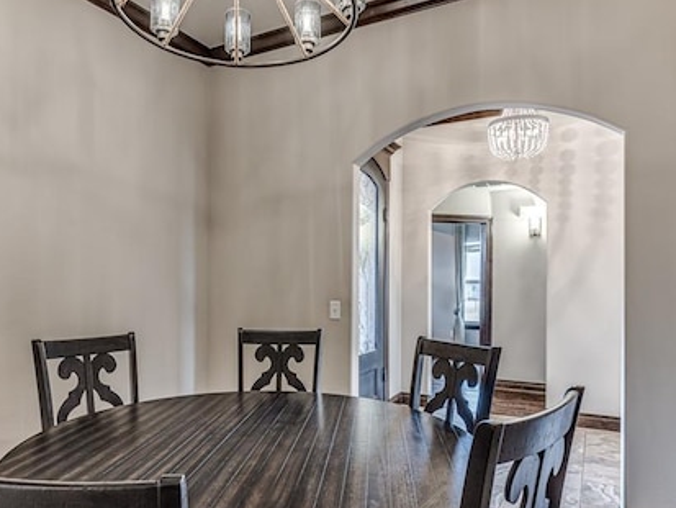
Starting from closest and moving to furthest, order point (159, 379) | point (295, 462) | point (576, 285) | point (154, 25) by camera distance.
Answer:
point (295, 462), point (154, 25), point (159, 379), point (576, 285)

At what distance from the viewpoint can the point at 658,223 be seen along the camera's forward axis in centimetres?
266

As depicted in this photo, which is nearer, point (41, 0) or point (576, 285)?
point (41, 0)

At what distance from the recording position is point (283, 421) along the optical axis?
1863 mm

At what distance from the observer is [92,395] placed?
7.08 feet

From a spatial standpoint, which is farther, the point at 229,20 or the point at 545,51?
the point at 545,51

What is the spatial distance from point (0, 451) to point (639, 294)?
3.15 meters

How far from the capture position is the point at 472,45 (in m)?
3.14

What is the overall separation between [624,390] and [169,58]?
3.32m

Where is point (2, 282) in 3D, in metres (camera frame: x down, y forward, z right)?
(0.14, 2.41, -1.62)

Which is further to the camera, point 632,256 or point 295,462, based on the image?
point 632,256

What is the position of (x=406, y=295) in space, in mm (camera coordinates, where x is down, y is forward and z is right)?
(468, 5850, 725)

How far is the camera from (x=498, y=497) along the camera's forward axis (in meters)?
3.16

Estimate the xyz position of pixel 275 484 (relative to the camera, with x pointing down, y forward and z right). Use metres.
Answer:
(0.58, 1.30, -0.16)

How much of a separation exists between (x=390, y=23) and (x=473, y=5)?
496 mm

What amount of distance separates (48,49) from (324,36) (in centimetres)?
164

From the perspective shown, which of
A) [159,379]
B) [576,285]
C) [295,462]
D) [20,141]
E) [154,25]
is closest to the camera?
[295,462]

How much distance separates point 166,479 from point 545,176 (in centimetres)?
530

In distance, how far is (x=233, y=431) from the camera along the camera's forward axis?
5.62 ft

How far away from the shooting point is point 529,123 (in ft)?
15.1

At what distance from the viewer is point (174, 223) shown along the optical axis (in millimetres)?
3533

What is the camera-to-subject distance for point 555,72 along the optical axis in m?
2.94

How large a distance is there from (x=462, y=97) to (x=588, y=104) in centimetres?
64
